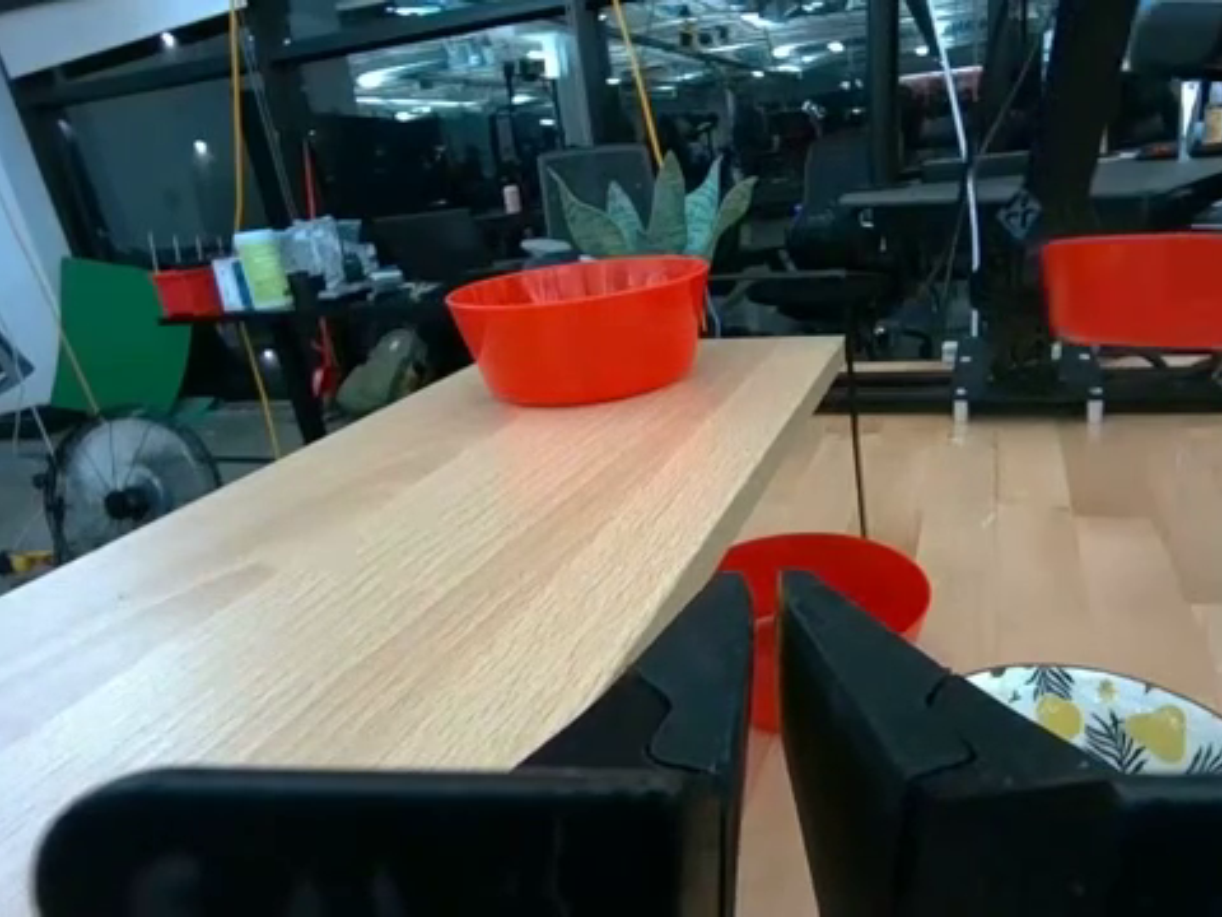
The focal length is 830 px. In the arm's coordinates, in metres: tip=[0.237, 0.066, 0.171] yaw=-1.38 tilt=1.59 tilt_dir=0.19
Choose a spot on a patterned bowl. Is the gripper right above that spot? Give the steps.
Patterned bowl: pixel (1144, 727)
Going straight down, the gripper lands at: (783, 874)
Error right in the image: about 0.137 m
Error up in the image: about 0.147 m
Image right, in the arm's axes = (cos(yaw), sin(yaw)) = (cos(-1.38), sin(-1.38)) = (0.190, -0.982)
Image up, in the arm's axes = (-sin(yaw), cos(yaw)) = (0.982, 0.190)
Move = error right * image right + error up * image up = 0.137 * (0.190, -0.982) + 0.147 * (0.982, 0.190) = (0.170, -0.107) m
New position = tip + move = (0.237, 0.066) + (0.170, -0.107) = (0.407, -0.041) m
Distance to move = sqrt(0.170^2 + (-0.107)^2) = 0.201 m
Lined up (within 0.02 m)? 0.201 >= 0.02, so no
